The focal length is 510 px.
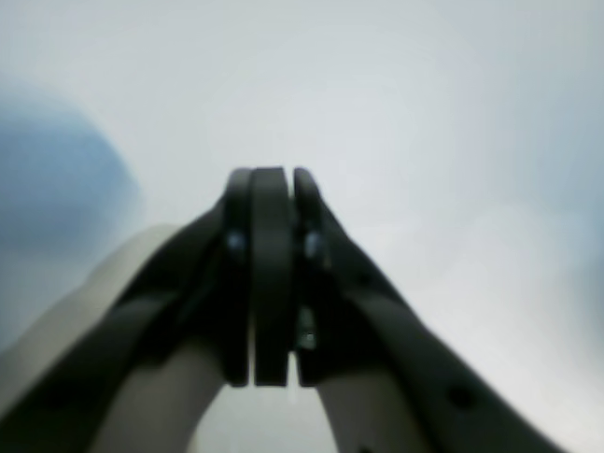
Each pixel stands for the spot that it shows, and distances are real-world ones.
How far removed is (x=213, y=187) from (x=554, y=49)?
127 millimetres

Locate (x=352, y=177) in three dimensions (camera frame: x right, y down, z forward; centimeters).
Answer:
(1.6, -1.5, 16.4)

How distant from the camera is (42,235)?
0.469 ft

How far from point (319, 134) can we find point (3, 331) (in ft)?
0.364

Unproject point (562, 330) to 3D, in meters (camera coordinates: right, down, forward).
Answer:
(0.087, 0.035, 0.175)

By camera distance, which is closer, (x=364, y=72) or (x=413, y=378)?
(x=413, y=378)

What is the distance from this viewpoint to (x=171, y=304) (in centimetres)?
7.8

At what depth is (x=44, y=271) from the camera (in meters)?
0.142

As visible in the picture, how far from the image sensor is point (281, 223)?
97mm

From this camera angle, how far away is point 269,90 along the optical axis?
159 mm

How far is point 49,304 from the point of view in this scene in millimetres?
142

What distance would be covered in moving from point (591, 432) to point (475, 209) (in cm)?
8.5

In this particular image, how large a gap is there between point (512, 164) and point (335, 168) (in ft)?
0.200

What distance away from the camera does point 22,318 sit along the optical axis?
0.461 ft

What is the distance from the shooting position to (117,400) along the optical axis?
6.1 centimetres

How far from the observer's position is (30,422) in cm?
5.7

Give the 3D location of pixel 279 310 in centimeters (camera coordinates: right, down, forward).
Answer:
(-0.4, 1.6, 9.3)

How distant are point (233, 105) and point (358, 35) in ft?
0.155

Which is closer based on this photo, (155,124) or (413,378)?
(413,378)

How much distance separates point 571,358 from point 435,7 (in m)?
0.126
